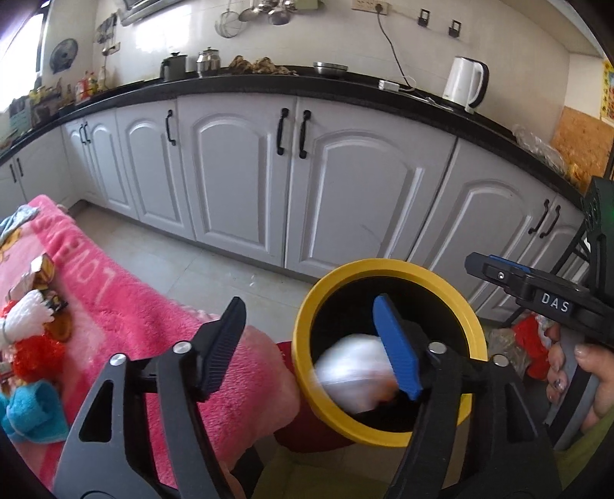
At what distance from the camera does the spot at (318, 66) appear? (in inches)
About 28.8 inches.
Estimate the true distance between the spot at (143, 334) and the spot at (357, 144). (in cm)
About 55.2 centimetres.
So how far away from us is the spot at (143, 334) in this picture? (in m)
About 0.167 metres.
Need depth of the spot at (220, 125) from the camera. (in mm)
About 581 millimetres.
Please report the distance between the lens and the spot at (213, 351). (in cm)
About 7.5 centimetres.
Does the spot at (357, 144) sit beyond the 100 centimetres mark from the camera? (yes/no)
No.
